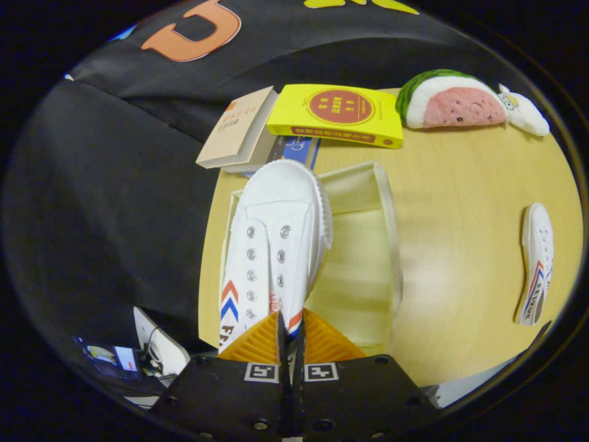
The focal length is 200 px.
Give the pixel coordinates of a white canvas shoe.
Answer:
(275, 245)

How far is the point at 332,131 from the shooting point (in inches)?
12.99

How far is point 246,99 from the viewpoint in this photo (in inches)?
17.51

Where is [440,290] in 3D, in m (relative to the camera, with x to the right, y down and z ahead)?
(0.222, 0.120, 0.221)

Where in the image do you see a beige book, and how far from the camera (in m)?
(235,129), 0.399 m

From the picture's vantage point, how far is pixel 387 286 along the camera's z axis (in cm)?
26.1

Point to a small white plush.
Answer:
[526,113]

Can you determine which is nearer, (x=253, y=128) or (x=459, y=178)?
(x=459, y=178)

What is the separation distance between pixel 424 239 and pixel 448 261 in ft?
0.196

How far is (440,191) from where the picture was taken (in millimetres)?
270

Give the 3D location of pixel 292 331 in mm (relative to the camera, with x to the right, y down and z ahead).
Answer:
(-2, 81, 109)

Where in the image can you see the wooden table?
(468, 258)

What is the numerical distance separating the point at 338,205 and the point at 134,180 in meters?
0.770

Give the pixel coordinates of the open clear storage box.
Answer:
[388,227]

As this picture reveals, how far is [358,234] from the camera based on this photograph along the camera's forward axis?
313mm

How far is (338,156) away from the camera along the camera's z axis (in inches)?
15.32

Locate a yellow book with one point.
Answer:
(336, 113)

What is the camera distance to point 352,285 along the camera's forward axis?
0.289 meters

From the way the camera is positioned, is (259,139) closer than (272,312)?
No

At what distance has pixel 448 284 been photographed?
217 millimetres

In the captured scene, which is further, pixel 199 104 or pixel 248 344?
pixel 199 104

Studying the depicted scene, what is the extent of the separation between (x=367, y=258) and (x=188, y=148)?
852 millimetres
